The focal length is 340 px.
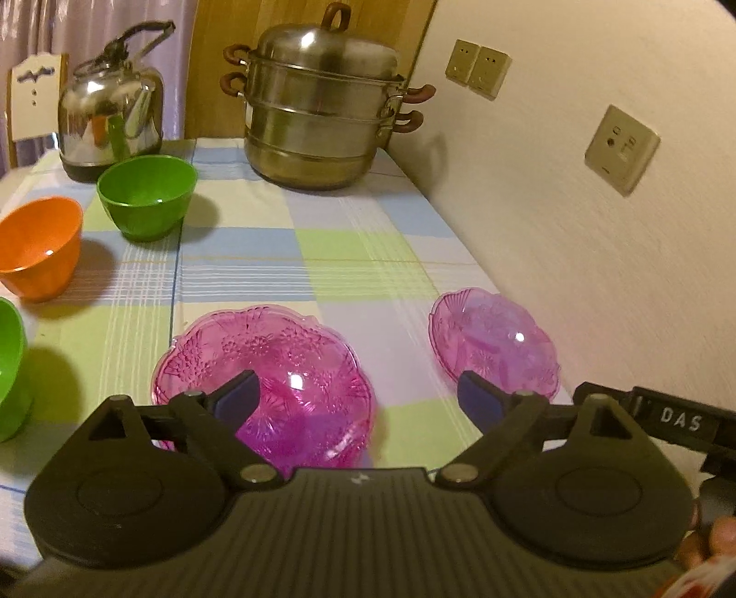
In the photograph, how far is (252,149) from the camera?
551mm

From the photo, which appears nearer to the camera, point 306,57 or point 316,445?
point 316,445

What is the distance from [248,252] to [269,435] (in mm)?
251

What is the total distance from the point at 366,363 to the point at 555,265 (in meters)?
0.295

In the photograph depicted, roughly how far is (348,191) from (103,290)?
44.9 cm

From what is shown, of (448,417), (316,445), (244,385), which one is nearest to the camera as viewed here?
(244,385)

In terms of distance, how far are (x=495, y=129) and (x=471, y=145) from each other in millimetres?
68

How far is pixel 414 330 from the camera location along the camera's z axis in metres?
0.414

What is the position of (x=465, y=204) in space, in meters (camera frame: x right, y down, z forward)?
(0.191, -0.162, 0.595)

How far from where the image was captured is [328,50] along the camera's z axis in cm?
42.3

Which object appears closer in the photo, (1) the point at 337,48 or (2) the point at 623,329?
(2) the point at 623,329

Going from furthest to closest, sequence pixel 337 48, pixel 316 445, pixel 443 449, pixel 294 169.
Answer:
pixel 294 169 → pixel 337 48 → pixel 443 449 → pixel 316 445

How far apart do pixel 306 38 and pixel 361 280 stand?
0.383 m

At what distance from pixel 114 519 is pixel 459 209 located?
0.644 meters

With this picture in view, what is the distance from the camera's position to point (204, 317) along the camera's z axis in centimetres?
28.9

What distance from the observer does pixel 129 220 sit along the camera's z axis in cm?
35.4

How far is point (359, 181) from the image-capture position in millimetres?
659

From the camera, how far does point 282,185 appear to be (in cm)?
58.1

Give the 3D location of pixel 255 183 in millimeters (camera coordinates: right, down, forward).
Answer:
(-184, -194, 567)

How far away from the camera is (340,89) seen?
0.460 meters

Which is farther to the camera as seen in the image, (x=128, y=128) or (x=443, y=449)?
(x=128, y=128)

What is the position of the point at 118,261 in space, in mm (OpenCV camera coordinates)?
(-316, -42, 368)

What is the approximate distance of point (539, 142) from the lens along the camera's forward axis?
1.388ft
